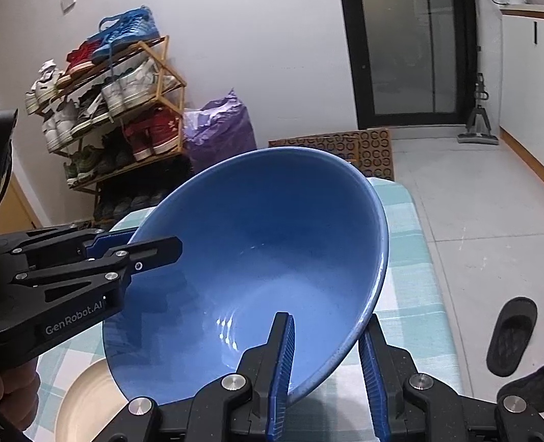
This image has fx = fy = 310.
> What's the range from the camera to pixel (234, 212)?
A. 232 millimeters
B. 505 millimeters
A
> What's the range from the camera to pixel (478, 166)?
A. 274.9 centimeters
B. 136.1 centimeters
B
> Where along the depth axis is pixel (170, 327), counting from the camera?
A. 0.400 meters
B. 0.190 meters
B
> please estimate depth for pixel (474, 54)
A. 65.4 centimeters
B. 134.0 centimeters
B
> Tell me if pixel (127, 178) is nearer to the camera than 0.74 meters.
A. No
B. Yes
A
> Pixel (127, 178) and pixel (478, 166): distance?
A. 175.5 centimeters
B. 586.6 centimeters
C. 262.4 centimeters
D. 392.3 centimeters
A
